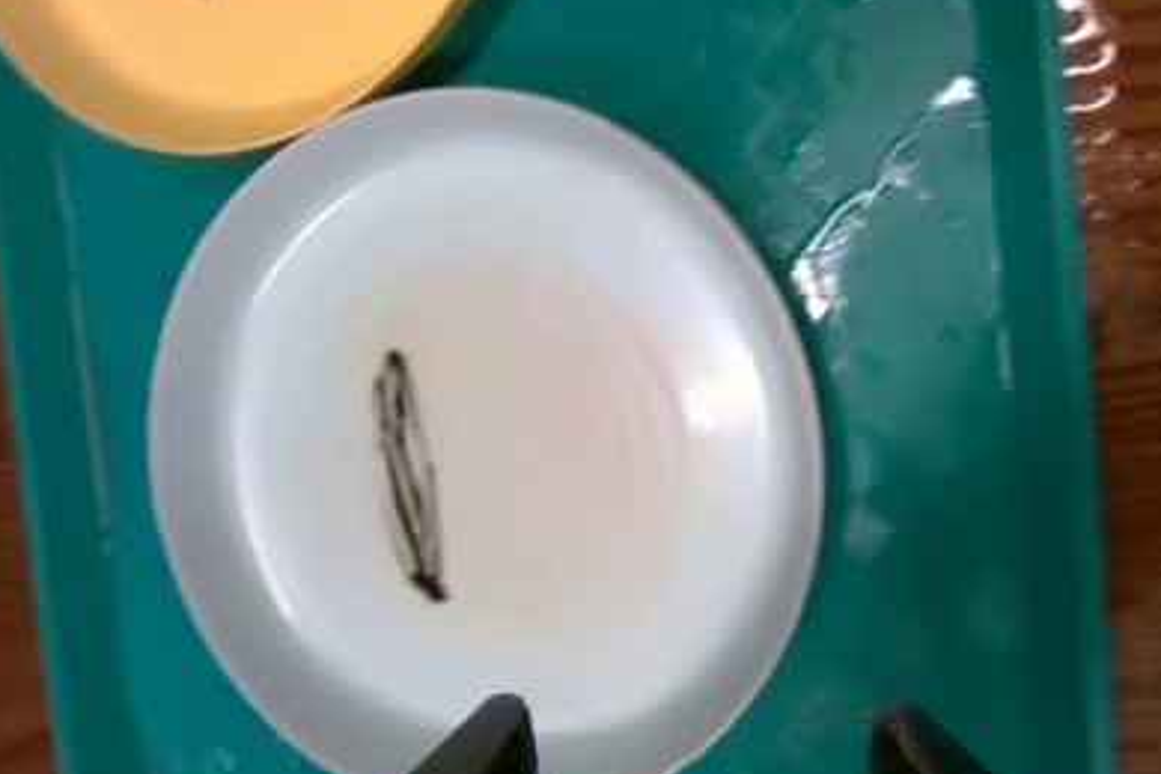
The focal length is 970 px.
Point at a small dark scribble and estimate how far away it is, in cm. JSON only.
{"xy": [409, 477], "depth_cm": 26.8}
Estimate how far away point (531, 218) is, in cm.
24.9
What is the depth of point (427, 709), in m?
0.273
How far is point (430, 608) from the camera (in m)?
0.270
